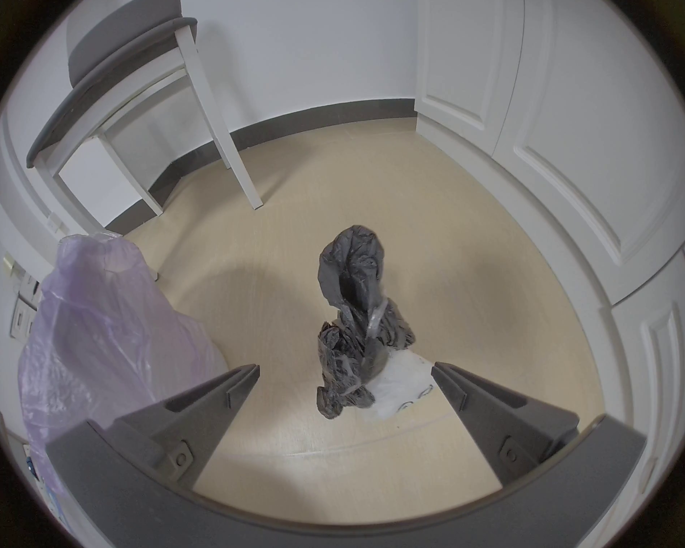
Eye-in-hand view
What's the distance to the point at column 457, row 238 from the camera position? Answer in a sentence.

The depth is 0.318 m.

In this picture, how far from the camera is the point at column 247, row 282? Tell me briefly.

0.317 m or so.

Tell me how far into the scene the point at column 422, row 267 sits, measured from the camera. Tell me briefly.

Roughly 0.295 m from the viewpoint.

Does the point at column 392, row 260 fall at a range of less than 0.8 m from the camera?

Yes

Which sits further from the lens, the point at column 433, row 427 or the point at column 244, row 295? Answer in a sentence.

The more distant is the point at column 244, row 295.

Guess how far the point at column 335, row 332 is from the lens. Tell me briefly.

0.137 m from the camera.

